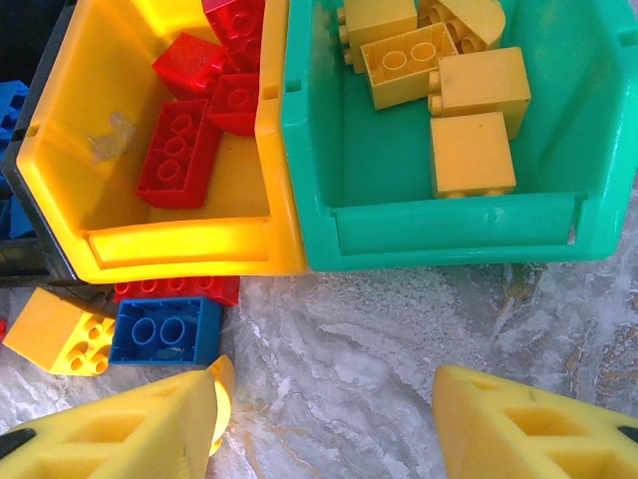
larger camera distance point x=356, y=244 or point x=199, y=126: point x=199, y=126
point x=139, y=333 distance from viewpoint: 0.192 meters
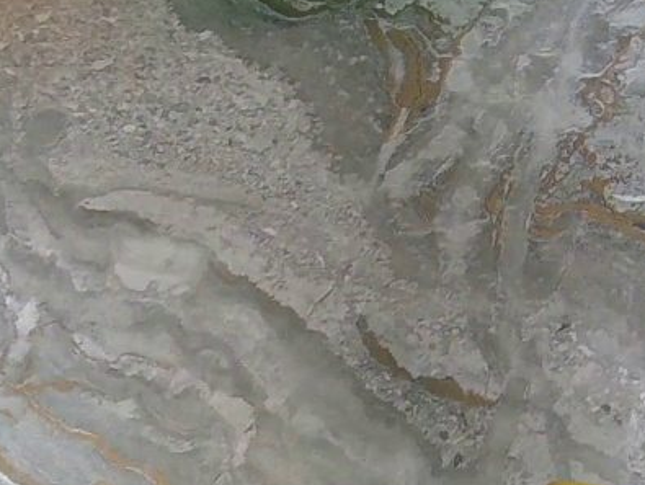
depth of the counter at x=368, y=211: 0.167 meters
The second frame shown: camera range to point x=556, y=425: 0.153 meters
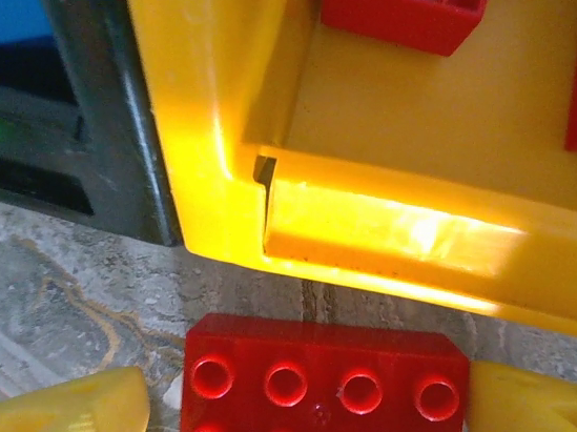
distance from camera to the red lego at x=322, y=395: 0.088 meters
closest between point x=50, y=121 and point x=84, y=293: point x=50, y=121
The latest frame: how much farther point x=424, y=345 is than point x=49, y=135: 0.027 meters
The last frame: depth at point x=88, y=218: 0.077 meters
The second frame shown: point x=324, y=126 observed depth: 0.172 meters
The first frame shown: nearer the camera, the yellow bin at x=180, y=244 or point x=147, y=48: the yellow bin at x=180, y=244
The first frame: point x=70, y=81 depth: 0.189 meters
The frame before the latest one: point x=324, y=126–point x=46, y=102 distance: 0.077 meters
